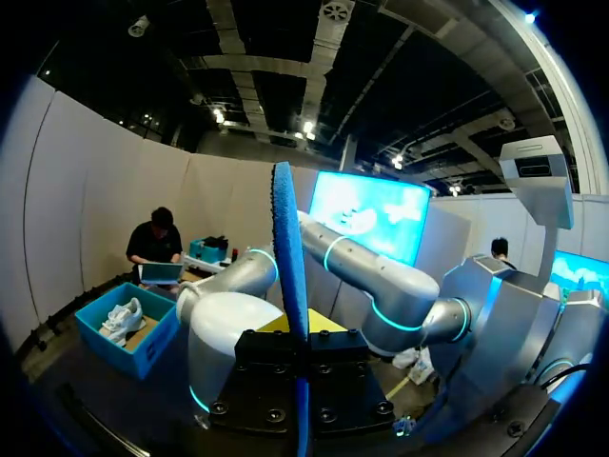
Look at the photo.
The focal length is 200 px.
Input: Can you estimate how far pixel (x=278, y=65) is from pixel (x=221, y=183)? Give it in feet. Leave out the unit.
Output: 9.6
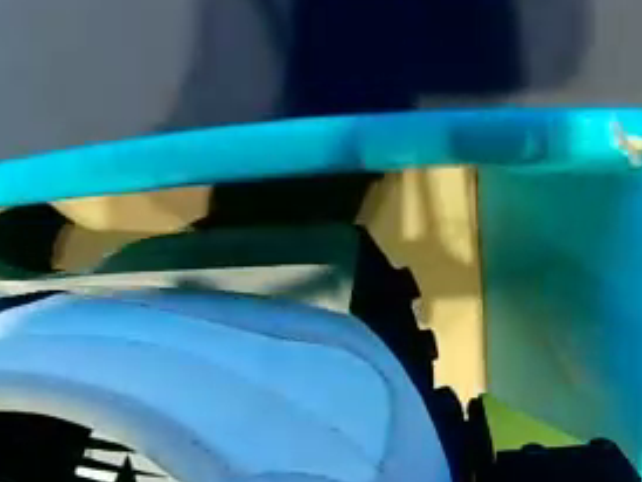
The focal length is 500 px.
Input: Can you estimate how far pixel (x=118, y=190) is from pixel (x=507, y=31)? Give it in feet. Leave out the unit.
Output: 0.6
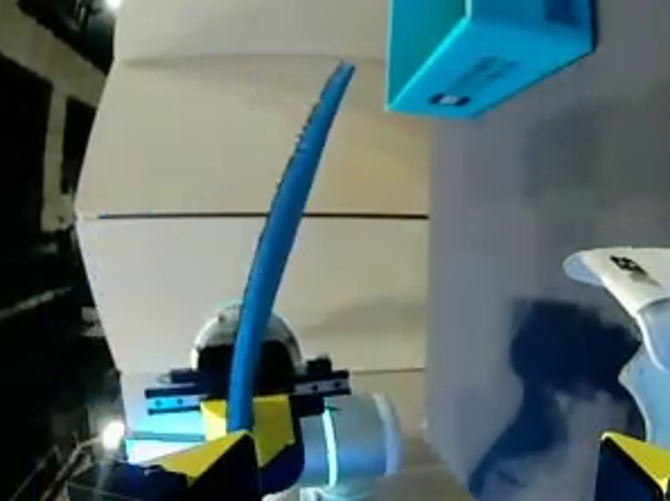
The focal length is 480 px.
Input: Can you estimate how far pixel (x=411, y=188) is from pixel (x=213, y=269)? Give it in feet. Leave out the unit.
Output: 2.6
